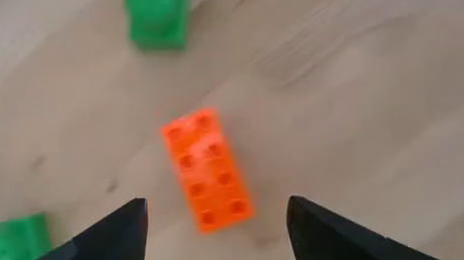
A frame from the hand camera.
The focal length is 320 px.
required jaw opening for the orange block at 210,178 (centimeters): 3.1
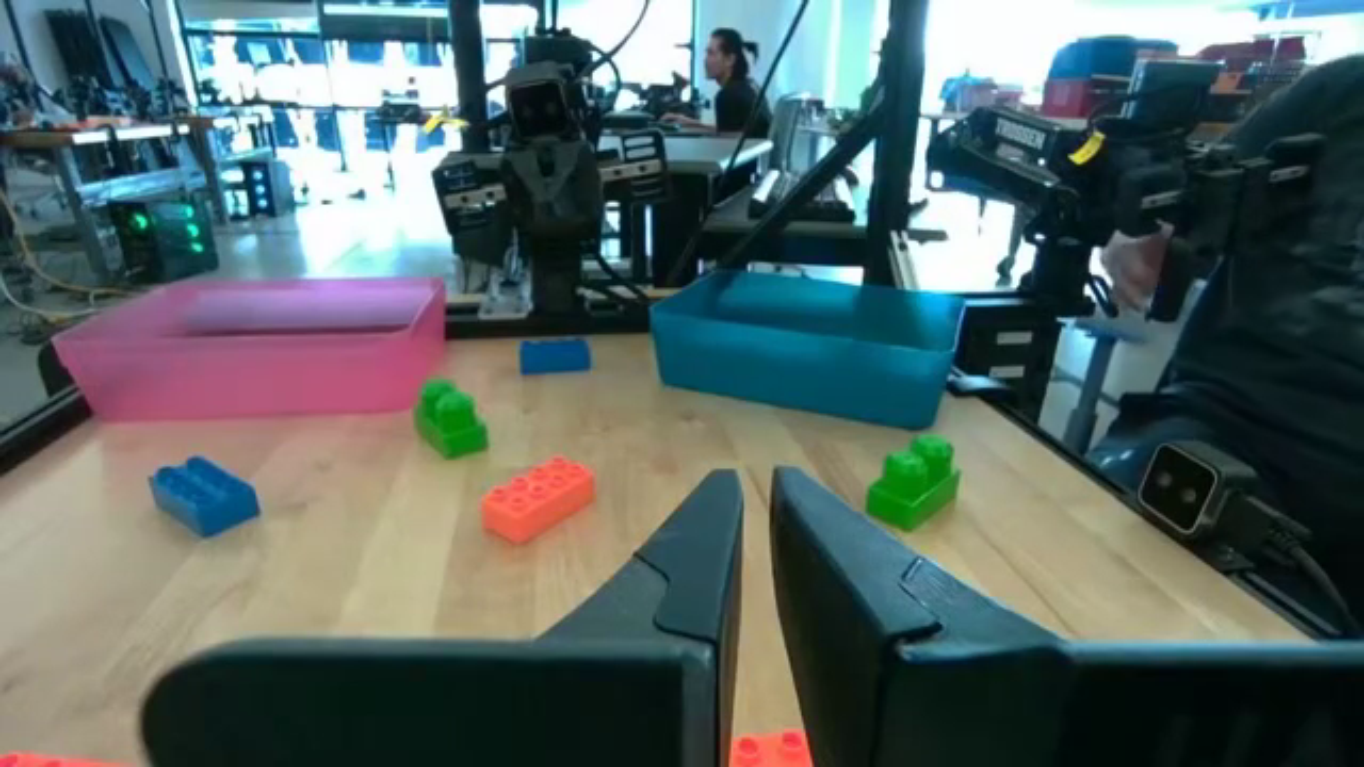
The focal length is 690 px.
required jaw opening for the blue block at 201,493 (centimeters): 3.8
